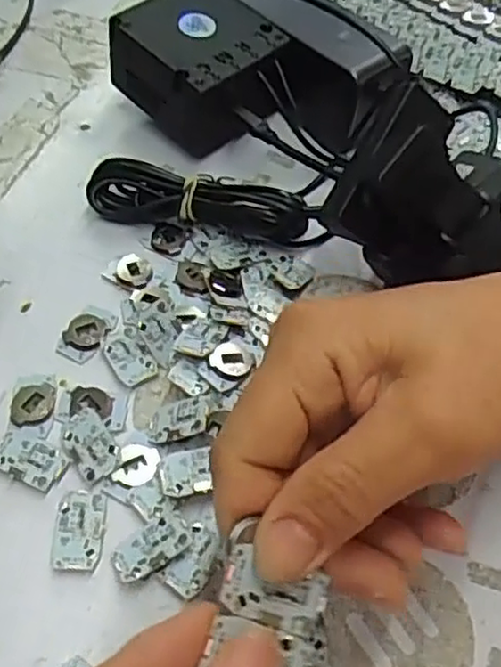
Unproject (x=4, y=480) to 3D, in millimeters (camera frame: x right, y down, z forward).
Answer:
(-98, 59, 275)

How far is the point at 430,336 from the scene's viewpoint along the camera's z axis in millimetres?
196

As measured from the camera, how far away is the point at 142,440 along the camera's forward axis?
29.0 cm

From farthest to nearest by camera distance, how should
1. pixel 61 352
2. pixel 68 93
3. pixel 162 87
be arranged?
pixel 68 93, pixel 162 87, pixel 61 352

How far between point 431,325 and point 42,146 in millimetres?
282

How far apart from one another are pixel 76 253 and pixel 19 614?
0.174 meters

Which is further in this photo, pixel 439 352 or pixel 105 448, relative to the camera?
pixel 105 448

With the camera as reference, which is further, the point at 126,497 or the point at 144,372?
the point at 144,372

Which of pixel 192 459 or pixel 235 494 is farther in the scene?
pixel 192 459

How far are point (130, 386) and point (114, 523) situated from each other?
0.060m

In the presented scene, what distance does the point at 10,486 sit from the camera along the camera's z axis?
27.4 centimetres

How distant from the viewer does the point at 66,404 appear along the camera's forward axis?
0.296 meters

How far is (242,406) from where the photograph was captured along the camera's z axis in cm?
19.6

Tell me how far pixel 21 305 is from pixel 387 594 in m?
0.215

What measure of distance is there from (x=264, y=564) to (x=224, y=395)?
11.6cm

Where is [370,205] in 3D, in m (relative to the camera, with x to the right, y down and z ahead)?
(0.052, -0.056, 0.299)

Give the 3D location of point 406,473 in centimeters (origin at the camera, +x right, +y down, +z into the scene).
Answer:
(4.0, 3.6, 18.5)

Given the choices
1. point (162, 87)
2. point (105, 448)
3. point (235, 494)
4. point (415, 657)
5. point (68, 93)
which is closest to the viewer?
point (235, 494)

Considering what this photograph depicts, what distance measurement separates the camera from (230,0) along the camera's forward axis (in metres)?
0.390

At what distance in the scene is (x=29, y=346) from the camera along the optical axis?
1.031ft

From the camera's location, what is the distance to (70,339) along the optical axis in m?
0.314

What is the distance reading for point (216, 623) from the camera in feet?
0.596

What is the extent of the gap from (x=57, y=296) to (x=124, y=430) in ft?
0.269
